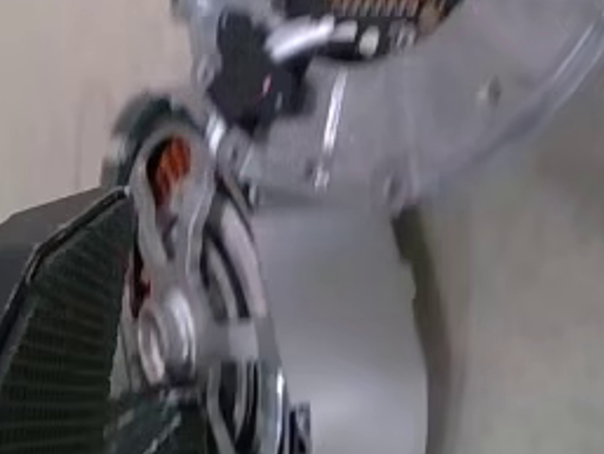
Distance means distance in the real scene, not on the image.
Based on this photo, what's the distance between the spot at <158, 283> and the spot at <341, 441>? Say it as you would aloud.
Two inches.
How far is the spot at <285, 391> located from the spot at <22, 328>? Say it as you would aloud.
Three inches.
Range to the spot at <323, 191>? Say it as you would aloud.
Five inches.
Which is nearer to us in this shot, the spot at <285, 391> or the spot at <22, 328>?
The spot at <22, 328>.
does the camera sit more than 3 inches from the spot at <158, 283>
Yes.
Where along the depth axis is the spot at <341, 441>, counting from the camera? Say it as you would aloud.
Six inches.
Looking at this photo, what's the depth of the spot at <269, 274>? Say it as you would aloud.
Six inches.
Estimate depth: the spot at <264, 177>. Say it as you would aloud.
Six inches.
